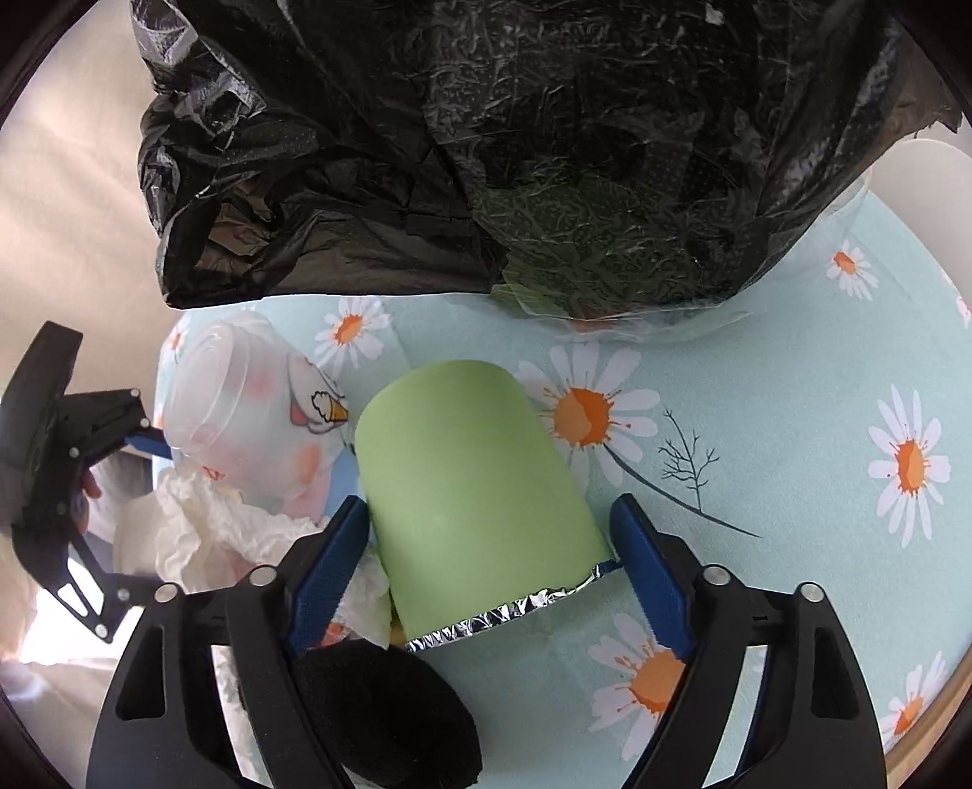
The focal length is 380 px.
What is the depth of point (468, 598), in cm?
8.0
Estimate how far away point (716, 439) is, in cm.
11.5
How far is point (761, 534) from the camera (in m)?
0.098
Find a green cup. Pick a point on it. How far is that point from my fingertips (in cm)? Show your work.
Where the fingertips would meet: at (487, 506), depth ≈ 12.9 cm
Green cup: at (480, 513), depth ≈ 9.0 cm
Forward = object depth - fingertip depth = 9.0 - 12.9 = -3.9 cm
Right of the fingertips ≈ -0.2 cm
Down from the fingertips ≈ -0.9 cm
Straight-line distance = sqrt(forward^2 + right^2 + down^2) = sqrt((-3.9)^2 + (-0.2)^2 + (-0.9)^2) = 4.0 cm
